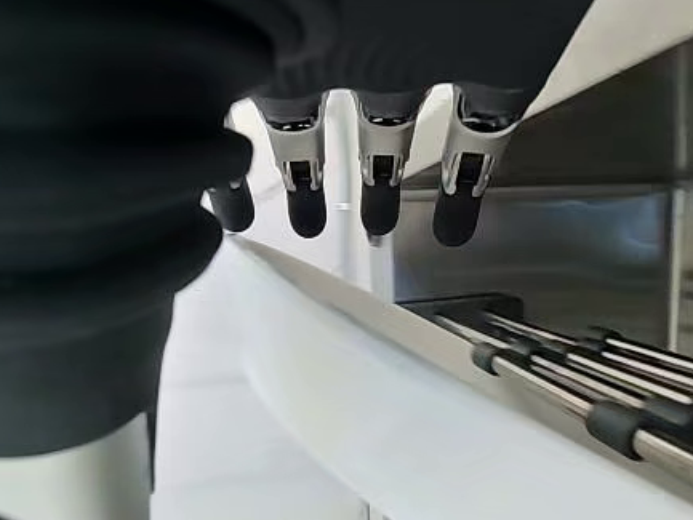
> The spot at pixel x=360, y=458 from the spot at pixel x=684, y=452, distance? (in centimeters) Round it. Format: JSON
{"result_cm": 7}
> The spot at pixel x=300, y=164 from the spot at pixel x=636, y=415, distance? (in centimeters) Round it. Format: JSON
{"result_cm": 11}
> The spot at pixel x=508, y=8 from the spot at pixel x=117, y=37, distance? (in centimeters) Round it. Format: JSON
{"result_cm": 6}
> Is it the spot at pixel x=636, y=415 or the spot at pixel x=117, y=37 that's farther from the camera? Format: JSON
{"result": "spot at pixel x=636, y=415"}
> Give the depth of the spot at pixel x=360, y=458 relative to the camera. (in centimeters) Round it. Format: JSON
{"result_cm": 11}
